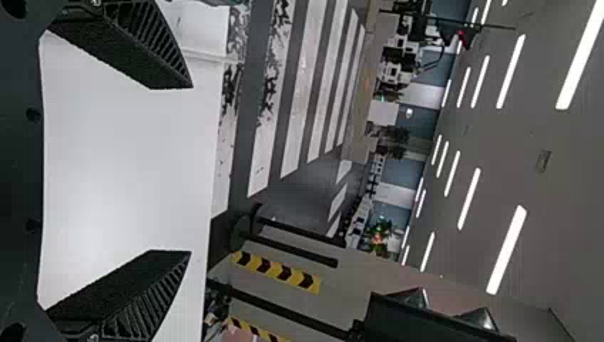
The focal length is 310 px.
The camera is separated from the spot at pixel 238,311 by 9.0 feet.
A straight line from the spot at pixel 396,81 to the spot at pixel 503,117 would be 13.1 feet long.
Along the camera's viewing axis, the spot at pixel 593,161 is 8.5 feet out.
Behind the spot at pixel 114,225, at a greater camera distance, sits the spot at pixel 503,117, by 15.6 feet.
Relative to the camera, the spot at pixel 440,126 sits at a depth of 41.7 feet.
The camera's distance to the spot at pixel 113,137 comes out to 1.4 feet.
The camera is separated from the spot at pixel 396,81 by 28.7 feet.
